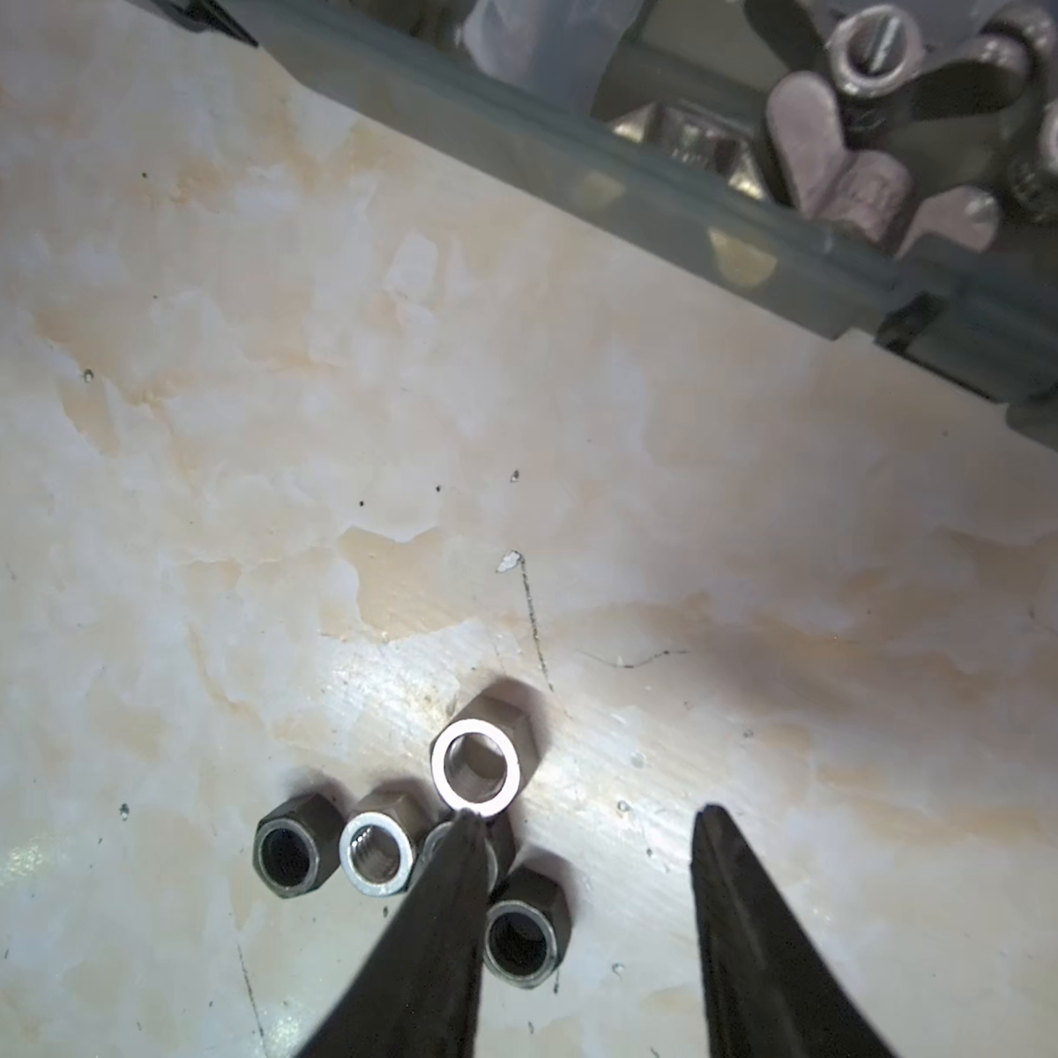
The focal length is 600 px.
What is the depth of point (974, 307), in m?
0.091
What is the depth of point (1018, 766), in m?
0.134
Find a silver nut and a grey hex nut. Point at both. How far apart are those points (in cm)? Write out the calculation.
Silver nut: at (526, 935), depth ≈ 14.9 cm
Grey hex nut: at (297, 835), depth ≈ 15.7 cm
Difference in the image plane ≈ 6.4 cm
Depth difference = 15.7 - 14.9 = 0.8 cm
Total distance = √(difference in the image plane² + depth difference²) = √(6.4² + 0.8²) = 6.4 cm
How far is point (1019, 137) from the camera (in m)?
0.119
